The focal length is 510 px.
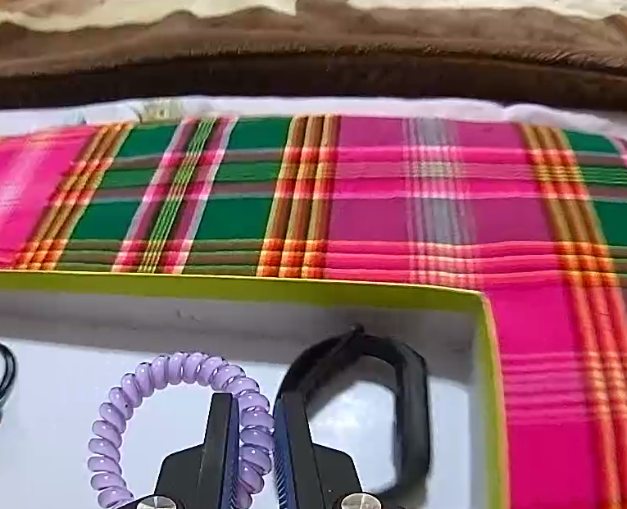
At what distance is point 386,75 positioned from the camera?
1.333 ft

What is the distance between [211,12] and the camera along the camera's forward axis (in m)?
0.62

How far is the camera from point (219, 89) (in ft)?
1.42

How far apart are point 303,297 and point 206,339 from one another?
47mm

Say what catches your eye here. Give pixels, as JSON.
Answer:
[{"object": "purple spiral hair tie", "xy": [124, 414]}, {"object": "black band", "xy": [411, 389]}]

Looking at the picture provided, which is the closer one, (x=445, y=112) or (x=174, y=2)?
(x=445, y=112)

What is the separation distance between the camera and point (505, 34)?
485 mm

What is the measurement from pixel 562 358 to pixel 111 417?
169mm

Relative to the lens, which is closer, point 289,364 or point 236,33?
point 289,364

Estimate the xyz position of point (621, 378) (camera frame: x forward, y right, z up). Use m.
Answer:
(0.175, 0.128, -0.048)

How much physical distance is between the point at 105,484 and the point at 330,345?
91 millimetres

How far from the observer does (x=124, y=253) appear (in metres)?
0.25

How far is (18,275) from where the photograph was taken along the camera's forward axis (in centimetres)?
20.0

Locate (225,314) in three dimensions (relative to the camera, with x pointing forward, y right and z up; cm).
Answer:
(19.5, -3.4, -2.3)

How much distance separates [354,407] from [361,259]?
7.5cm

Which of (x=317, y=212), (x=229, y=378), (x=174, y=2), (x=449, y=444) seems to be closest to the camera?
(x=229, y=378)

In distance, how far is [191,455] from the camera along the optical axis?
93mm

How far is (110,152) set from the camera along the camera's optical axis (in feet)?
1.02
